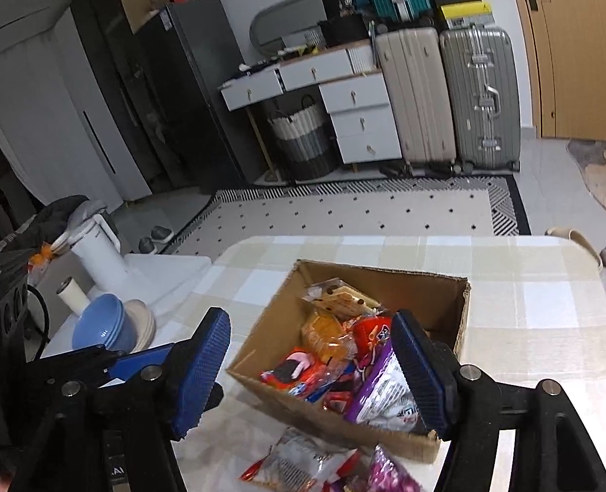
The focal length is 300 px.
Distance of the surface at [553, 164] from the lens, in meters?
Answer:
Its depth is about 1.306 meters.
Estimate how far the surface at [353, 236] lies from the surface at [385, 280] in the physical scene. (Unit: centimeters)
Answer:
25.3 centimeters or so.
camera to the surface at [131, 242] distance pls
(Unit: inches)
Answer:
88.0 inches or so.
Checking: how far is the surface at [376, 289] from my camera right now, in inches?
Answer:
13.1 inches, roughly.
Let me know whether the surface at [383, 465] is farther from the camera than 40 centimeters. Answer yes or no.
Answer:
no
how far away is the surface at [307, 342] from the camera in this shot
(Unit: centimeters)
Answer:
Close to 32.7 centimeters.
